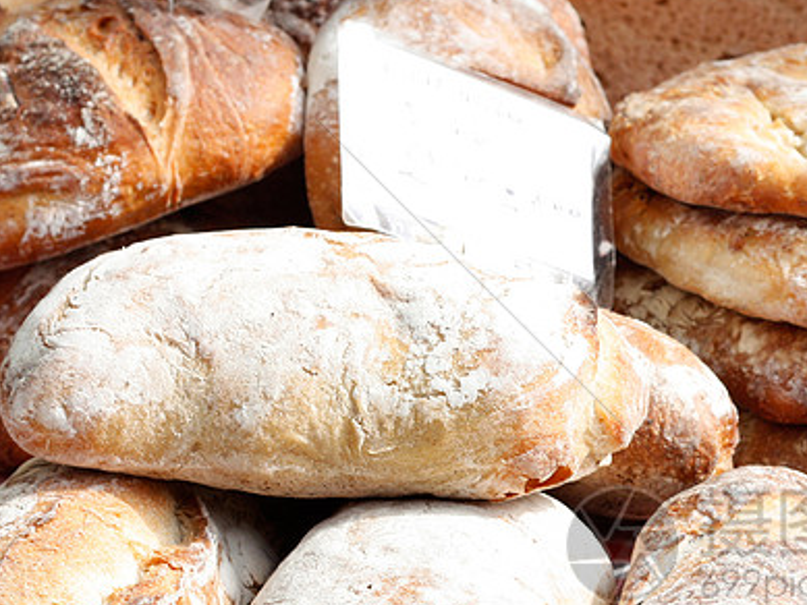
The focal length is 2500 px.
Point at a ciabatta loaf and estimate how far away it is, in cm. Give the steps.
Location: (318, 371)
Edge pixels: (7, 359), (648, 396)
Apparent span = sqrt((648 - 7)^2 + (396 - 359)^2) = 642 px
True span: about 23.3 cm
Distance from the camera = focal length * true span / apparent span = 2500 * 23.3 / 642 = 90.7 cm
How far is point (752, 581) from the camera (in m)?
0.910
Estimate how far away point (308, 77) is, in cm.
106.0
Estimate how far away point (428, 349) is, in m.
0.903
